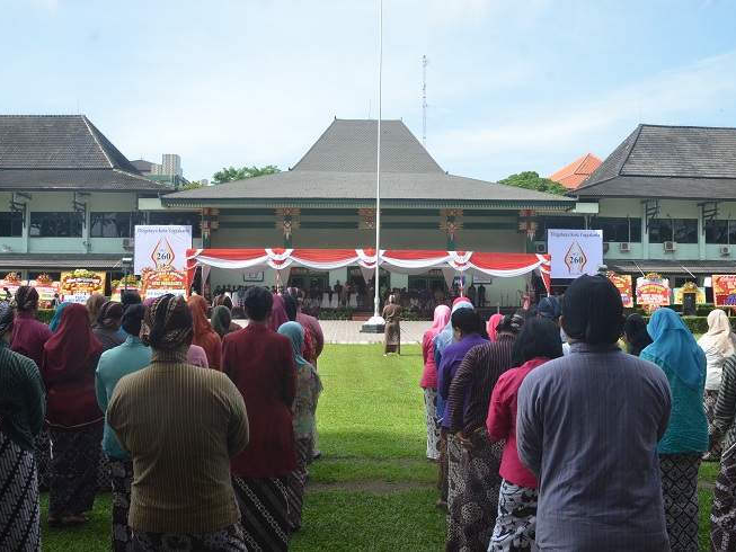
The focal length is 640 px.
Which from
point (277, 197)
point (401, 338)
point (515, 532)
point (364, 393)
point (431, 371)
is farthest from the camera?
point (277, 197)

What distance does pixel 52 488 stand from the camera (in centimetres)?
466

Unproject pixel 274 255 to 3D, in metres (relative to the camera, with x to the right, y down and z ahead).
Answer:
(-3.12, -0.69, 21.29)

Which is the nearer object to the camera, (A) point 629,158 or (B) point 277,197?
(B) point 277,197

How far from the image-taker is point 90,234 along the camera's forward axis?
28.3 meters

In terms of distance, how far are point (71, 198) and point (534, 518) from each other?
29.2 meters

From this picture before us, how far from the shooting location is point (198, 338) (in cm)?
481

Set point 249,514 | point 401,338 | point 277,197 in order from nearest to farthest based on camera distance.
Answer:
point 249,514 < point 401,338 < point 277,197

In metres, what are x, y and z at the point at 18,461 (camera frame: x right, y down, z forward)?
(-1.92, 1.02, 3.52)

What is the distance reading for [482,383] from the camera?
148 inches

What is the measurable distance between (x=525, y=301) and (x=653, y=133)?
16.1 m

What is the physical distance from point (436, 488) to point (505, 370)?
2.19 m

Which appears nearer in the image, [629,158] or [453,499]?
[453,499]

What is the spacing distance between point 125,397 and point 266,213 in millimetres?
25685

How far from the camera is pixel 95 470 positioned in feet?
16.0

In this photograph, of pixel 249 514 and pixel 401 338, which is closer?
pixel 249 514

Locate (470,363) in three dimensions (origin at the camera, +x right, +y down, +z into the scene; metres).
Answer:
(0.61, 0.52, 3.78)

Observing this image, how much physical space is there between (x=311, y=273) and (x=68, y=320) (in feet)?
77.8

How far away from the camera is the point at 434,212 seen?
27.6 metres

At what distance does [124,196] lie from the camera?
28236 mm

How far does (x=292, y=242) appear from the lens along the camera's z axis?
28.0m

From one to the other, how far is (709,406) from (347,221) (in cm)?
2197

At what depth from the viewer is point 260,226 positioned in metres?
28.1
